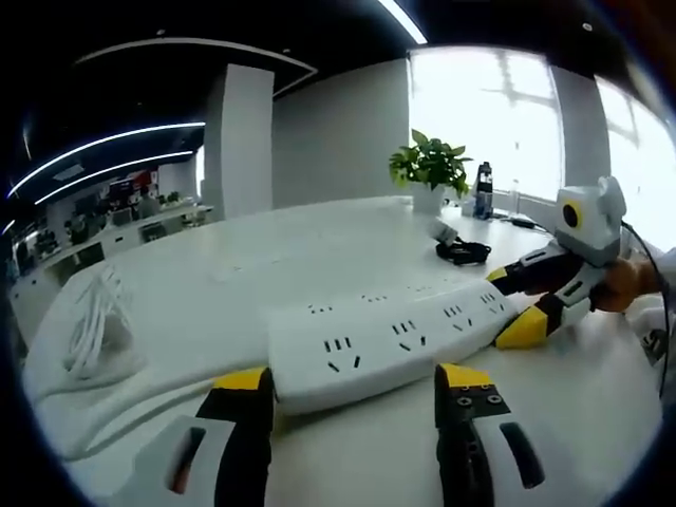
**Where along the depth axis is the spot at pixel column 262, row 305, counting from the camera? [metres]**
0.214 metres.

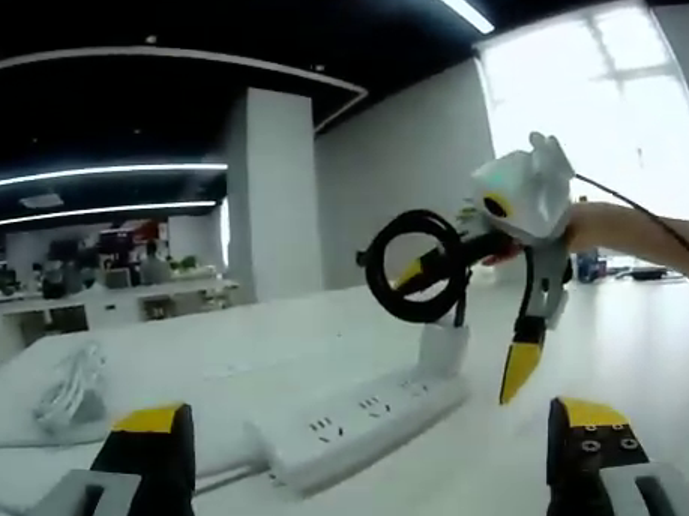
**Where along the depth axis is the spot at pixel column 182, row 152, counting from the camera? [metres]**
3.850 metres.

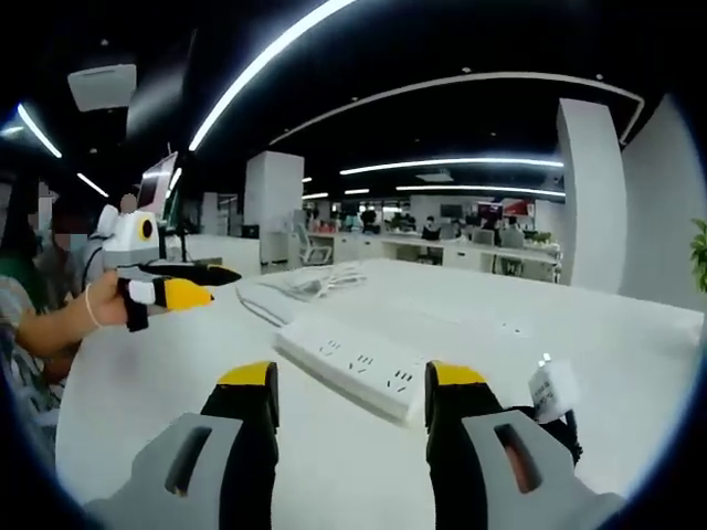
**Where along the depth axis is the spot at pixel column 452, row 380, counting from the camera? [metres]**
0.086 metres.

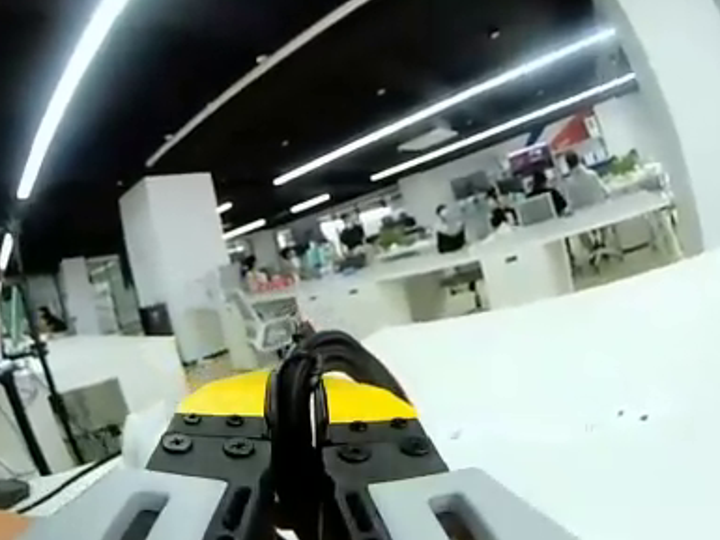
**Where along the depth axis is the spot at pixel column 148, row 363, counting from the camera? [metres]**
1.921 metres.

